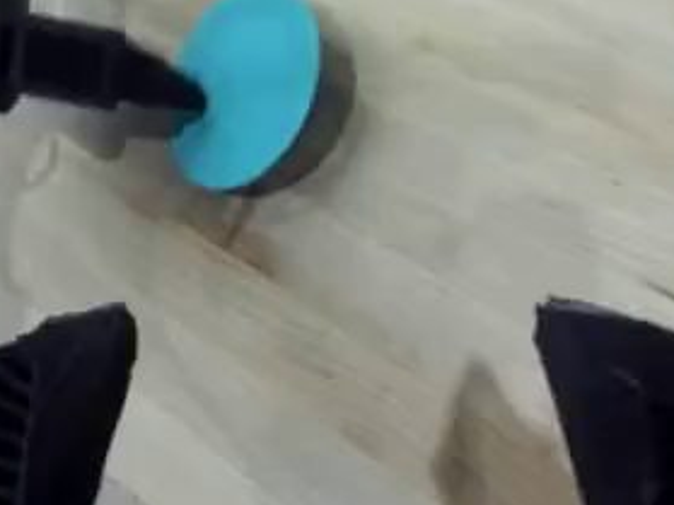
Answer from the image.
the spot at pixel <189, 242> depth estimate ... 49 centimetres
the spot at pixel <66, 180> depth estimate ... 53 centimetres
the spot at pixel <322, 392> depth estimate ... 44 centimetres
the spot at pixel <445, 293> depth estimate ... 43 centimetres
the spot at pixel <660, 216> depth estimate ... 40 centimetres
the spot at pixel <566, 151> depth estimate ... 42 centimetres
